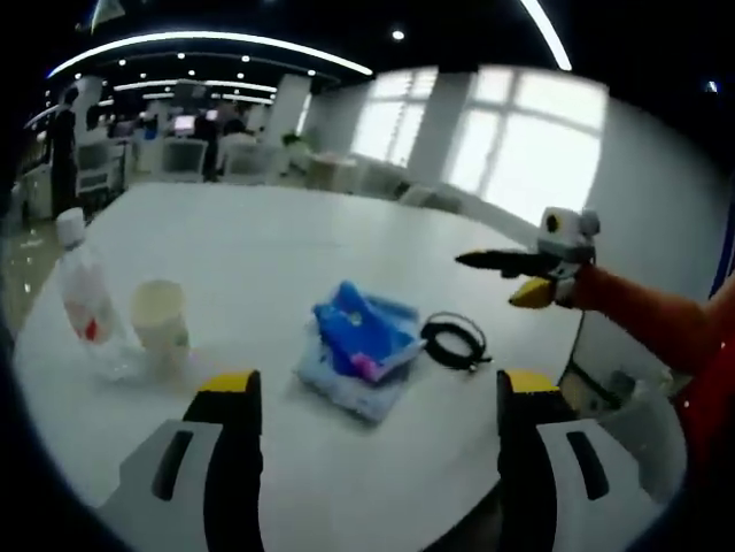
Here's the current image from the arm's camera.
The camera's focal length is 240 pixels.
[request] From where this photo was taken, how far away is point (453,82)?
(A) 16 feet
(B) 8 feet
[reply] B
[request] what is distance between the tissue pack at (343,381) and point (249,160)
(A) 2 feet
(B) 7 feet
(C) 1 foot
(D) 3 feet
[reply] B
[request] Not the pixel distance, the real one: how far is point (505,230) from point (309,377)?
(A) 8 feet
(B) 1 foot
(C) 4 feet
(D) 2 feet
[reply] A
